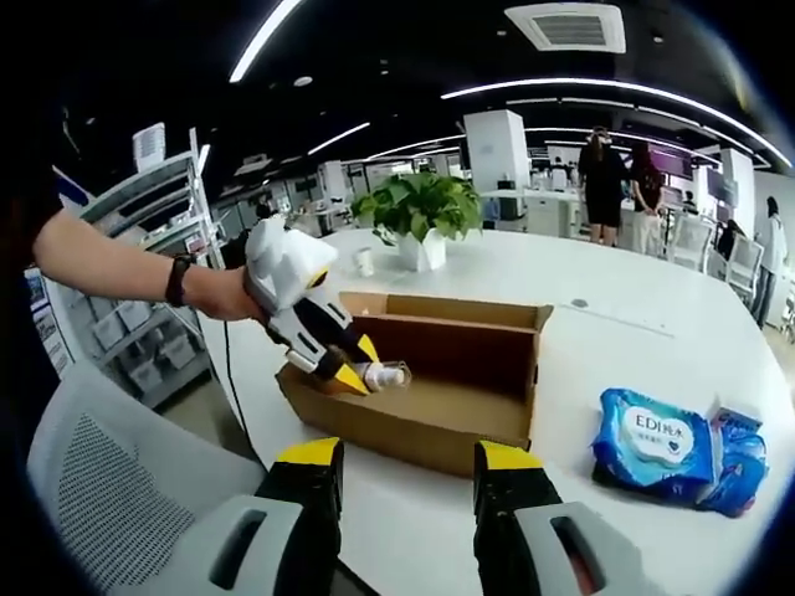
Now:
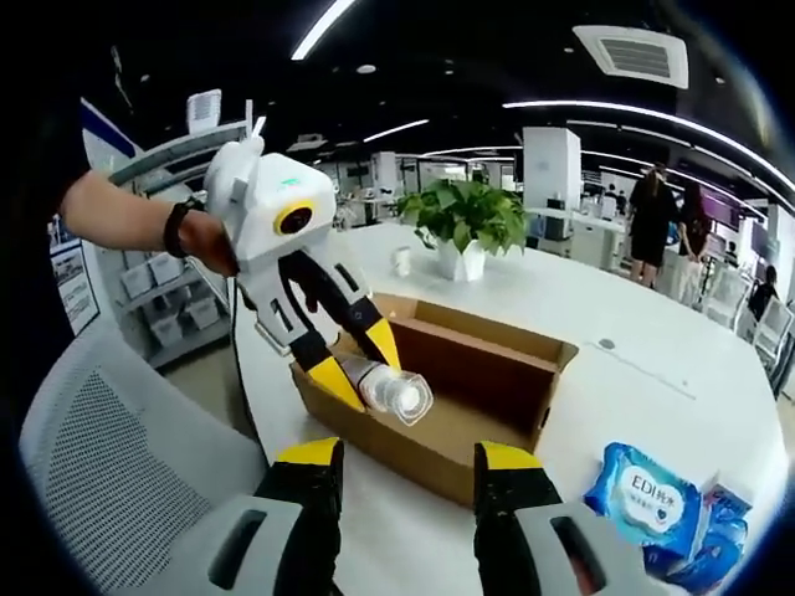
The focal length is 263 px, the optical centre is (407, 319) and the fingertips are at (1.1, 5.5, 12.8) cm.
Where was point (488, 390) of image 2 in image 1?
[472, 363]
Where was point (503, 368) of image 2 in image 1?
[482, 339]
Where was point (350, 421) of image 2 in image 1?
[345, 417]
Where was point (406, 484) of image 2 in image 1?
[404, 468]
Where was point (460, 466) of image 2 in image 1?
[458, 434]
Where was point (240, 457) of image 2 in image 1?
[240, 478]
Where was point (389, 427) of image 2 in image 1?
[385, 413]
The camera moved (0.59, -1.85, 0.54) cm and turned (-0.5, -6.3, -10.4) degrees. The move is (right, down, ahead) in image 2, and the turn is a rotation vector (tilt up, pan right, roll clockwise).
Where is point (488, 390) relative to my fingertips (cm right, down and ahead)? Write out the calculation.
Same point in image 1: (472, 363)
Lens distortion: too large to triangulate
Depth ≈ 33.0 cm
Right of the camera ≈ 10.8 cm
Down from the camera ≈ 9.4 cm
Offset = (right, down, depth) - fingertips = (10.8, 9.4, 33.0) - (1.1, 5.5, 12.8) = (9.7, 3.9, 20.2) cm
Would the fingertips close on that exact spot? no
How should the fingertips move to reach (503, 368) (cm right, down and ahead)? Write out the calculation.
Same point in image 1: (482, 339)
Lens distortion: too large to triangulate
Depth ≈ 30.4 cm
Right of the camera ≈ 11.7 cm
Down from the camera ≈ 5.9 cm
Offset = (right, down, depth) - fingertips = (11.7, 5.9, 30.4) - (1.1, 5.5, 12.8) = (10.6, 0.4, 17.6) cm
Would the fingertips close on that exact spot? no
